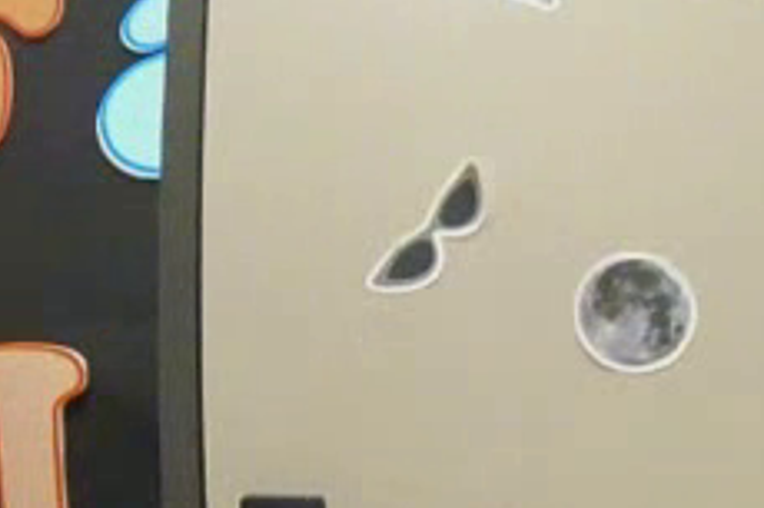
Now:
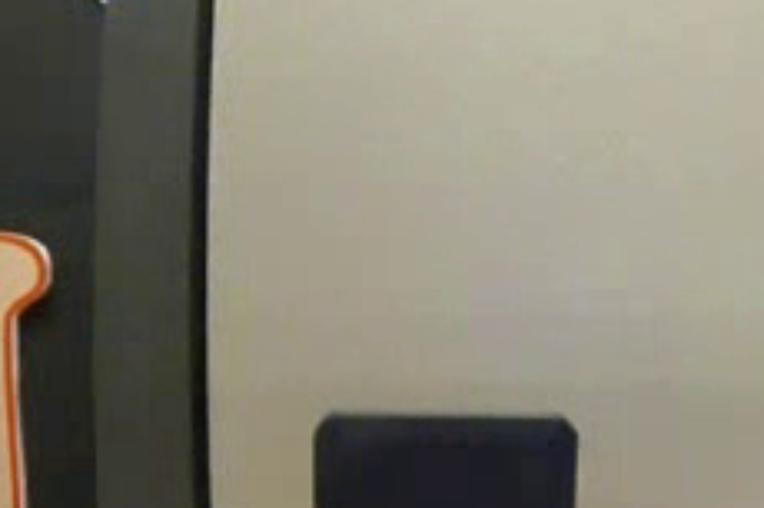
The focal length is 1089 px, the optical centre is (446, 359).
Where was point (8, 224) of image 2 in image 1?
[54, 338]
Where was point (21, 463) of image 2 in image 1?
out of view
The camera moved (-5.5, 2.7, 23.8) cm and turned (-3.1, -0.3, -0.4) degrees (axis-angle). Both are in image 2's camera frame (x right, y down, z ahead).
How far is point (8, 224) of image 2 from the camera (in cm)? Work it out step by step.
In image 1: (54, 338)
Lens distortion: too large to triangulate
Estimated depth ≈ 65.8 cm
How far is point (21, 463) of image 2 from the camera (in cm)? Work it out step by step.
In image 1: out of view, so can't triangulate
Estimated depth ≈ 65.6 cm
